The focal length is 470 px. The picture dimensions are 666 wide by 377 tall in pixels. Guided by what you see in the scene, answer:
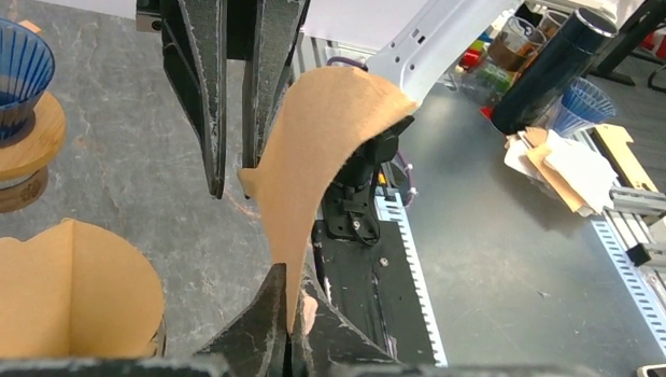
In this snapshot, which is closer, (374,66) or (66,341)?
(66,341)

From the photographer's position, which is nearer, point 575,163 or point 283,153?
point 283,153

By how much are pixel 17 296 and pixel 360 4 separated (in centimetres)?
69.0

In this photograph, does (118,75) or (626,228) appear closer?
(118,75)

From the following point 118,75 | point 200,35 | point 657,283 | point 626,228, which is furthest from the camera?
point 626,228

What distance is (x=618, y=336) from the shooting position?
2.046ft

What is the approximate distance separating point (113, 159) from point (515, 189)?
58.2 cm

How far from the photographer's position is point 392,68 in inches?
19.20

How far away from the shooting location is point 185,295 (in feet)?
1.454

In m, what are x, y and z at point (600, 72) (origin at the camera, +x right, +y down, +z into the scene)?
(1.755, -0.756, 3.238)

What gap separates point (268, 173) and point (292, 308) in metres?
0.053

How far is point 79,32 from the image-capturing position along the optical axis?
619 millimetres

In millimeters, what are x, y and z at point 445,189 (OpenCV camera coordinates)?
(161, 2, 686)

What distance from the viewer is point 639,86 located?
3.313 meters

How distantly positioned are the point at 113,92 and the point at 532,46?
2.270ft

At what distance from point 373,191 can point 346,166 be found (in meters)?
0.059

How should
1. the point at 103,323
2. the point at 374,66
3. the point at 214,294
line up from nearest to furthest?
the point at 103,323 < the point at 214,294 < the point at 374,66

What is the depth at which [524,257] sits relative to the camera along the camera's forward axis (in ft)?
2.140

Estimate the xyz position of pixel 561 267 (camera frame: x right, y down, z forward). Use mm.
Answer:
(316, 111, 667)

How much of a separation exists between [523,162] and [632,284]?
0.768 ft

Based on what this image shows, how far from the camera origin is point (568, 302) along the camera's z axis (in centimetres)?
63.0

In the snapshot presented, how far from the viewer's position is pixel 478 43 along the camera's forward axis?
90.1cm

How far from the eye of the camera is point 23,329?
0.791ft
